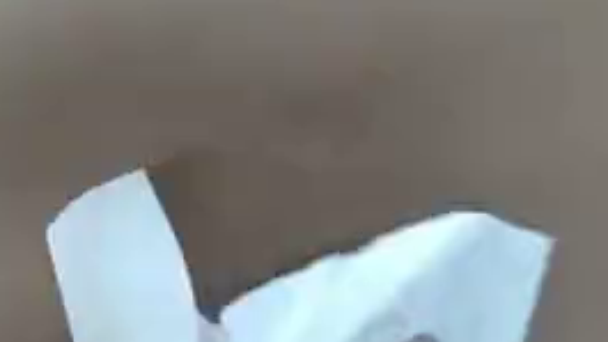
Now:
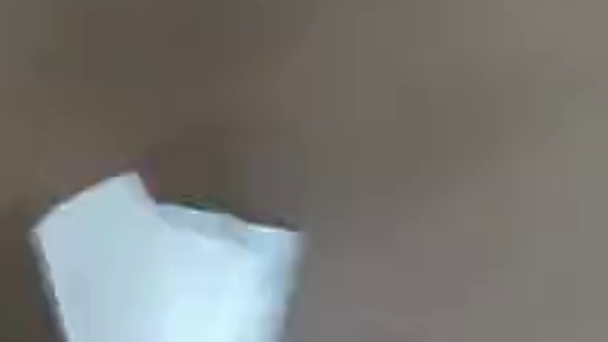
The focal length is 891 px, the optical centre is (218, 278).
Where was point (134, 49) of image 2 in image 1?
[437, 63]
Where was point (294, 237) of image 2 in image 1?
[546, 244]
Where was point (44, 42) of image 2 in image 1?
[366, 55]
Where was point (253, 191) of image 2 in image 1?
[522, 195]
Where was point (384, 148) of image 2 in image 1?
out of view
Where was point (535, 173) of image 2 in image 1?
out of view
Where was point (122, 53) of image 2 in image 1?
[427, 67]
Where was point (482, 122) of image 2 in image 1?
out of view
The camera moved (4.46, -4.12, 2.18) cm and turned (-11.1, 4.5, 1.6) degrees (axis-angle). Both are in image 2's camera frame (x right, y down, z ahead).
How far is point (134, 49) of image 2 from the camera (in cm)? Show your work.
Match in image 1: (437, 63)
Lens distortion: small
With the camera's turn undone = (437, 63) rotated by (11.1, -4.5, -1.6) degrees = (368, -131)
Parallax in x = 368 − 134 = 234 px
Pixels from centre = 368 − 218 = 150 px
Depth = (focal length × move right − pixels from centre × move ahead) ÷ parallax = (891 × 4.46 − 150 × 2.18) ÷ 234 = (3973.86 − 327) ÷ 234 = 3646.86 ÷ 234 = 15.6 cm
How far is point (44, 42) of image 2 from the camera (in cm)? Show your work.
Match in image 1: (366, 55)
Lens distortion: small
With the camera's turn undone = (366, 55) rotated by (11.1, -4.5, -1.6) degrees = (293, -140)
Parallax in x = 293 − 44 = 249 px
Pixels from centre = 293 − 218 = 75 px
Depth = (focal length × move right − pixels from centre × move ahead) ÷ parallax = (891 × 4.46 − 75 × 2.18) ÷ 249 = (3973.86 − 163.5) ÷ 249 = 3810.36 ÷ 249 = 15.3 cm
